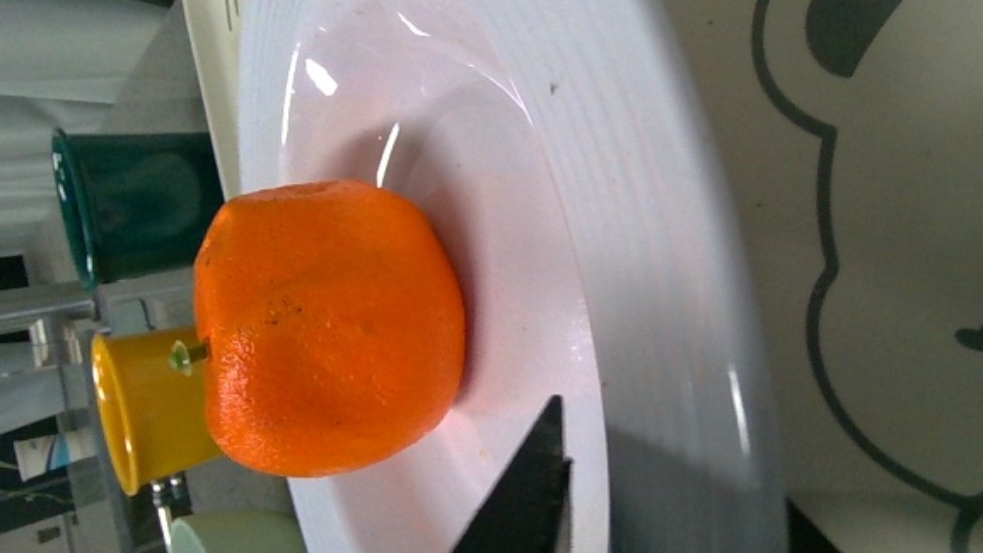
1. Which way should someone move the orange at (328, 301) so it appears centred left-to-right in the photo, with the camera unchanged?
right
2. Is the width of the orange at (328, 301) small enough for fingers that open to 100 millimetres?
yes
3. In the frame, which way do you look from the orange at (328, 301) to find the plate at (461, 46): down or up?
up
